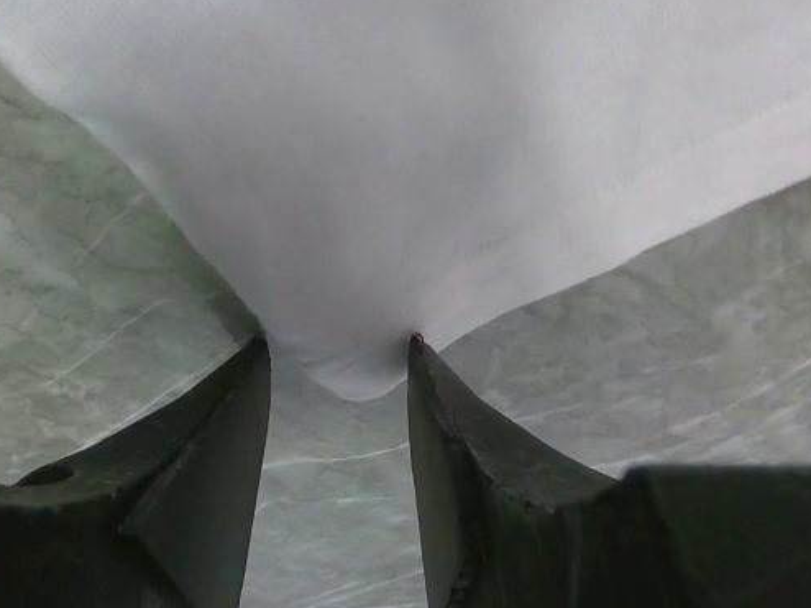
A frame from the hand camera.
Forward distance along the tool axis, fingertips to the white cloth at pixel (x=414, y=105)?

Moving straight along its axis, the tool tip reaches the level of the white cloth after 1.1 cm.

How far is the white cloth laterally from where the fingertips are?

Taken left-right from the claw, the white cloth is located 1.5 cm to the right.

